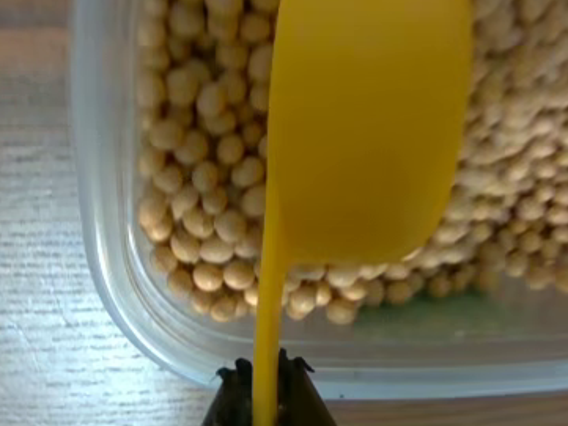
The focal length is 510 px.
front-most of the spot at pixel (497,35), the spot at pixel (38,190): The spot at pixel (497,35)
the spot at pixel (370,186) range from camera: 9.5 cm
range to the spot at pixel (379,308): 13.6 cm
